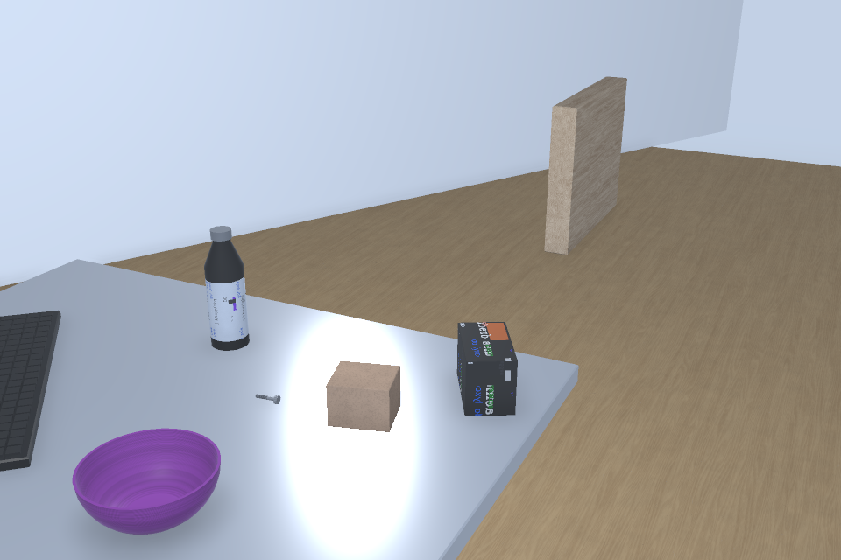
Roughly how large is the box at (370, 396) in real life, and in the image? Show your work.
Physical span ~ 9.2 cm
Opposite edges: (327, 393), (399, 399)
Span in the image = sqrt((399 - 327)**2 + (399 - 393)**2) = 72 px
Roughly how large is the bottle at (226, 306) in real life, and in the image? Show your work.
Physical span ~ 18.6 cm
Opposite edges: (220, 226), (230, 350)
Span in the image = sqrt((230 - 220)**2 + (350 - 226)**2) = 124 px
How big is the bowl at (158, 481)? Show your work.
Physical span ~ 15.0 cm
Opposite edges: (73, 481), (216, 481)
Span in the image = 216 - 73 = 143 px
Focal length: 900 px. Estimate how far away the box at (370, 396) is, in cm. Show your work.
Distance from the camera = focal length * physical span / span in the image = 900 * 9.2 / 72 = 115.0 cm
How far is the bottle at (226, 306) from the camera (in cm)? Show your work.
Distance from the camera = focal length * physical span / span in the image = 900 * 18.6 / 124 = 135.0 cm
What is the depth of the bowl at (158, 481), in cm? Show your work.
Distance from the camera = focal length * physical span / span in the image = 900 * 15.0 / 143 = 94.4 cm
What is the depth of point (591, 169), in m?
3.763
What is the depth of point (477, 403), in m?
1.141
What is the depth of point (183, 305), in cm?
147.2
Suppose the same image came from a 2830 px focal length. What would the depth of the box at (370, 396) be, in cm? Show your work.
Distance from the camera = focal length * physical span / span in the image = 2830 * 9.2 / 72 = 361.6 cm
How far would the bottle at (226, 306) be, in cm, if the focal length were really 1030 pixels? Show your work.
Distance from the camera = focal length * physical span / span in the image = 1030 * 18.6 / 124 = 154.5 cm
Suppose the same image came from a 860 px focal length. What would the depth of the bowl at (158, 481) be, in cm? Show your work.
Distance from the camera = focal length * physical span / span in the image = 860 * 15.0 / 143 = 90.2 cm
